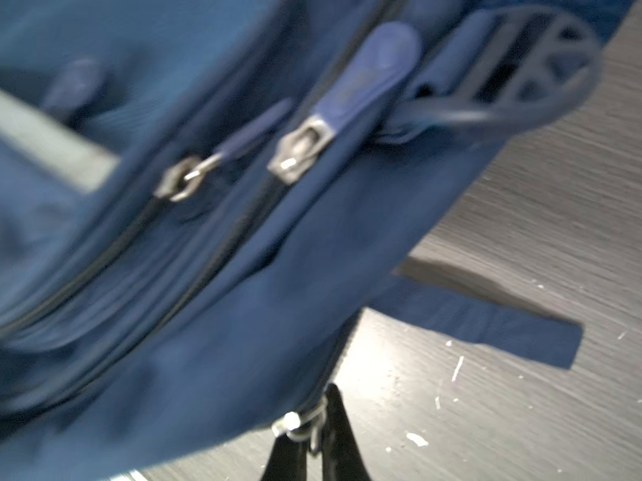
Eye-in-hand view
- Which is farther from the spot the photo was taken from, the point at 254,150 or the point at 468,263?
- the point at 468,263
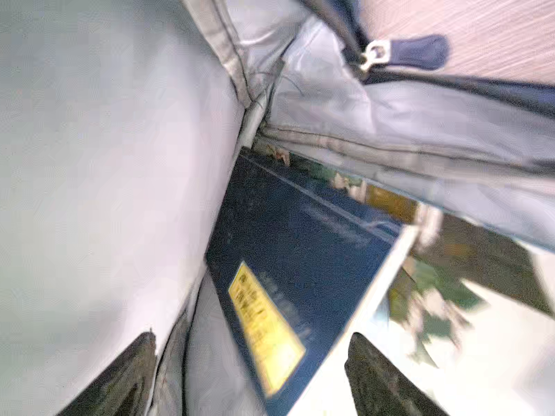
- Which is farther from the spot the photo was taken from, the dark blue book at 293,244 or the point at 414,388?
- the dark blue book at 293,244
